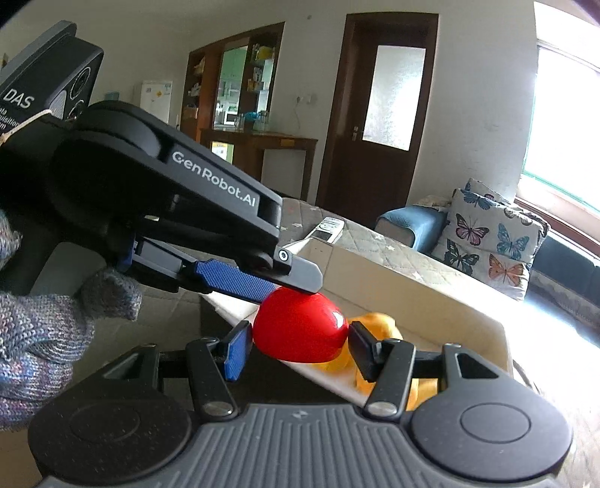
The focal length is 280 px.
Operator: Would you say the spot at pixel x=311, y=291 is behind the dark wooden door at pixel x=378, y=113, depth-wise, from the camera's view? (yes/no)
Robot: no
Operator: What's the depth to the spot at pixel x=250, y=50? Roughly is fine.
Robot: around 270 cm
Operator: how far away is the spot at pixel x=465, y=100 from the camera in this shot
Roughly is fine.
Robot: around 145 cm
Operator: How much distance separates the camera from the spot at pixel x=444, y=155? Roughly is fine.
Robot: around 168 cm
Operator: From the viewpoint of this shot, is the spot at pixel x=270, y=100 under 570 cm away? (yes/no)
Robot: yes
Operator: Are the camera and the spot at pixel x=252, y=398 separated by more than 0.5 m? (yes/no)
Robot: no
